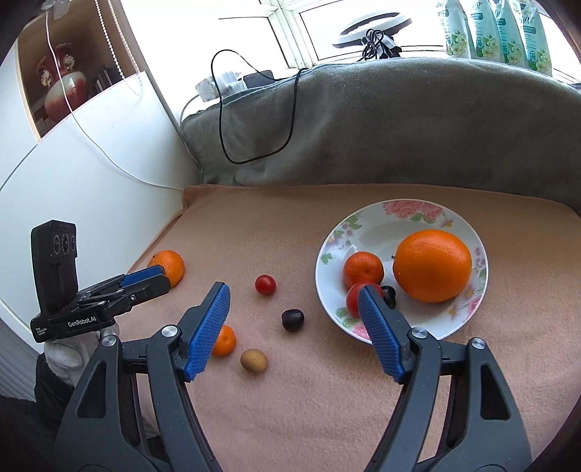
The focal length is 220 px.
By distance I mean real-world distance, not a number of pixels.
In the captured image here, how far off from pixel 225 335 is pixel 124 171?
0.42 metres

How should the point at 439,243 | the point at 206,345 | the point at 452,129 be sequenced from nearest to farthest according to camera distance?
the point at 206,345, the point at 439,243, the point at 452,129

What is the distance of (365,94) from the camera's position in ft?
0.73

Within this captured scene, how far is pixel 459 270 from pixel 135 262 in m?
0.58

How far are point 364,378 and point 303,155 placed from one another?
0.30 meters

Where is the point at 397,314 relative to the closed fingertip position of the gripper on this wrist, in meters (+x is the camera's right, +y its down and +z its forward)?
(0.044, 0.001, -0.045)

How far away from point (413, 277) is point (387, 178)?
181 mm

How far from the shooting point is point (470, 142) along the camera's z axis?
0.19 meters

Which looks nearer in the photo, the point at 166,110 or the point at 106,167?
the point at 106,167

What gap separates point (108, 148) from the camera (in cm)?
33.8

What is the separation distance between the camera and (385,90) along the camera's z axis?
0.682 feet

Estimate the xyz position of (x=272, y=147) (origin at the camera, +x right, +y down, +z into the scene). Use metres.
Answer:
(-0.031, -0.137, 0.357)

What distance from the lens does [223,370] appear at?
0.20 metres

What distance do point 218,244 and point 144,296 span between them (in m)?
0.22

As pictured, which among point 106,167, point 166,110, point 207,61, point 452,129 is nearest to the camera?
point 452,129

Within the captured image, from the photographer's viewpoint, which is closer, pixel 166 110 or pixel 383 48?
pixel 383 48

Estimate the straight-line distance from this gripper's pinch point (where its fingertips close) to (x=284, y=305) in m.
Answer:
0.12

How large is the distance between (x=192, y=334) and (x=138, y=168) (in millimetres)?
496

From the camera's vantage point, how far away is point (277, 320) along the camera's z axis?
23.1cm

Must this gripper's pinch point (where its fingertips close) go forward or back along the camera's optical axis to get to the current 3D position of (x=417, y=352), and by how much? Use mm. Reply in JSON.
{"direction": "back", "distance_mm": 68}

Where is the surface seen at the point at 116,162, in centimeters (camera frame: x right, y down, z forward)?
(-38.2, -14.6, 36.3)

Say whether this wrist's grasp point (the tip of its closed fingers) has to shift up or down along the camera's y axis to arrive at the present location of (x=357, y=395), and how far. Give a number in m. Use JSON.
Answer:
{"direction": "down", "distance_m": 0.102}

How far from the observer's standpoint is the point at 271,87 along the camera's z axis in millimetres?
294

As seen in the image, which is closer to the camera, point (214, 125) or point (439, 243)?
point (439, 243)

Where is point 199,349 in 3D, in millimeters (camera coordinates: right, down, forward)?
(-35, 46, 71)

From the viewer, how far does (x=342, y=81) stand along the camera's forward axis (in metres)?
0.23

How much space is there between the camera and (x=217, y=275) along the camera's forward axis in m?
0.32
